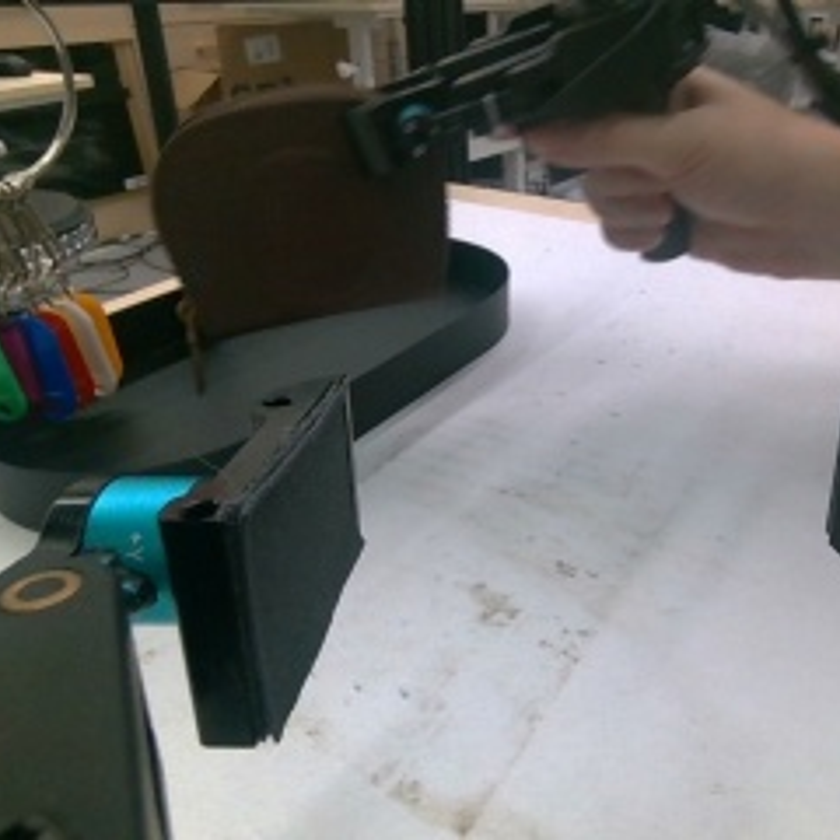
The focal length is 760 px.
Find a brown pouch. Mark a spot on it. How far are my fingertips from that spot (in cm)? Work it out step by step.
Where the fingertips would meet: at (593, 470), depth ≈ 11.4 cm
Brown pouch: at (302, 236), depth ≈ 29.1 cm
Forward = object depth - fingertip depth = 29.1 - 11.4 = 17.7 cm
Right of the fingertips ≈ -9.6 cm
Down from the fingertips ≈ -7.8 cm
Straight-line distance = √(forward² + right² + down²) = √(17.7² + (-9.6)² + (-7.8)²) = 21.6 cm
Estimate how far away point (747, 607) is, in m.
0.26
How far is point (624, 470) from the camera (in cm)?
32.3
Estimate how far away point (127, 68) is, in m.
2.37
